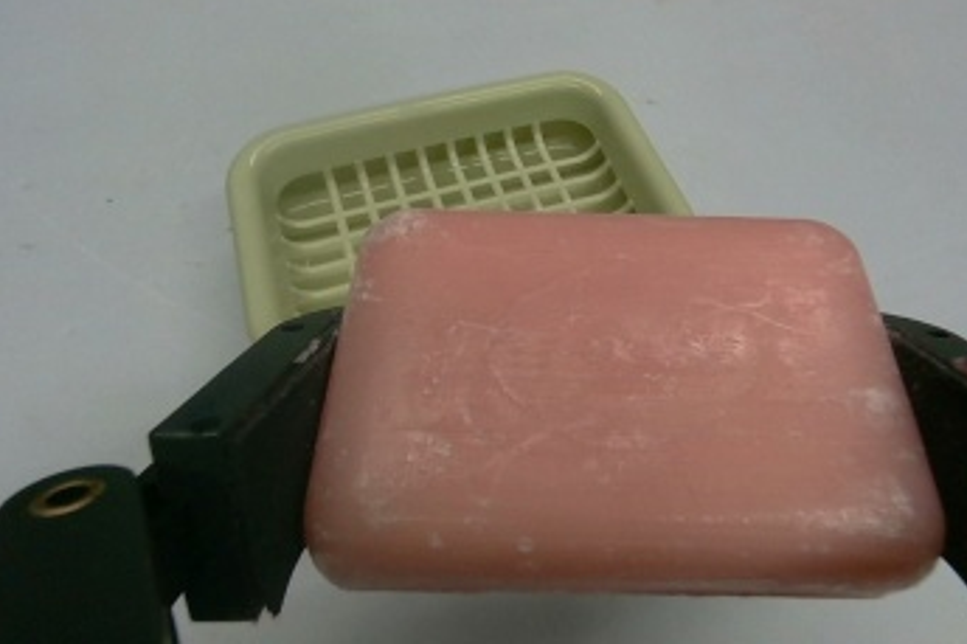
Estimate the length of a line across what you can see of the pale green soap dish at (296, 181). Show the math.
Actual size ~ 12.1 cm
Edges: (235, 243), (640, 126)
Size in the image = sqrt((640 - 235)**2 + (243 - 126)**2) = 422 px
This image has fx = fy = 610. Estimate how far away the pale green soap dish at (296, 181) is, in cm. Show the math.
Depth = focal length * actual size / size in the image = 610 * 12.1 / 422 = 17.5 cm
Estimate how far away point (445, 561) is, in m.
0.065
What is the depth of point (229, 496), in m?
0.062
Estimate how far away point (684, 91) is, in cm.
24.6
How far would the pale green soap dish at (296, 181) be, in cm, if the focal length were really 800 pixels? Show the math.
Depth = focal length * actual size / size in the image = 800 * 12.1 / 422 = 22.9 cm
